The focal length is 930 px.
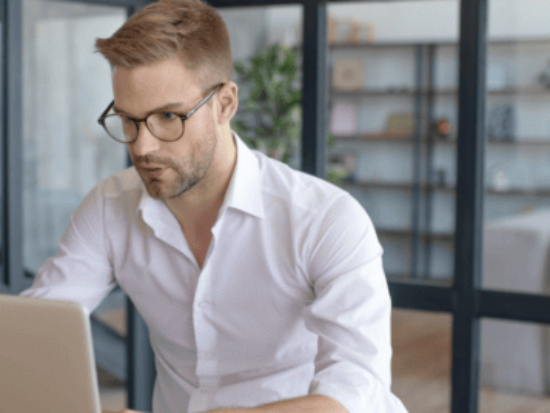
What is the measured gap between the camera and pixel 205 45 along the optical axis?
1.83 meters

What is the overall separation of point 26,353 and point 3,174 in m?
1.71

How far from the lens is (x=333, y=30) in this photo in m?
2.93

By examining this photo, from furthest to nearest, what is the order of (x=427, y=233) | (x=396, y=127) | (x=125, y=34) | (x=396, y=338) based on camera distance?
(x=396, y=127)
(x=427, y=233)
(x=396, y=338)
(x=125, y=34)

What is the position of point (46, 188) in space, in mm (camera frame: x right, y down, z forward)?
(-711, -55, 2849)

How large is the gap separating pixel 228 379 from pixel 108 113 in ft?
1.95

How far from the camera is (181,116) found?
1780mm

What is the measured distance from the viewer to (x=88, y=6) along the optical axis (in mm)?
2922

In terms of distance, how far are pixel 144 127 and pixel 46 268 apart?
0.38m

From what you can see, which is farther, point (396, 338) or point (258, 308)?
point (396, 338)

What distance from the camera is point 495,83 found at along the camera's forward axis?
2.72m

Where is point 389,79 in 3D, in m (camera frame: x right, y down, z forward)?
(0.38, -0.43, 3.22)

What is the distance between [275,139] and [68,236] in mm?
1438

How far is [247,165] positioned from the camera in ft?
6.24

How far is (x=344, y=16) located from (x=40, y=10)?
94cm

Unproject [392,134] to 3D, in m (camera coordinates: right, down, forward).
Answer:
(0.49, -0.31, 4.03)

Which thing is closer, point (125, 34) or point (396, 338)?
point (125, 34)

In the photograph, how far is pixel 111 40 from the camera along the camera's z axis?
1753mm

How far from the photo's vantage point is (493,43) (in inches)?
104

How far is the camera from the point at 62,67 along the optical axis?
9.37 feet

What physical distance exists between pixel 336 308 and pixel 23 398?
0.70 meters

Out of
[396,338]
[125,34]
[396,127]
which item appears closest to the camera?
[125,34]

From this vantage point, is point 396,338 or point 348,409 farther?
point 396,338
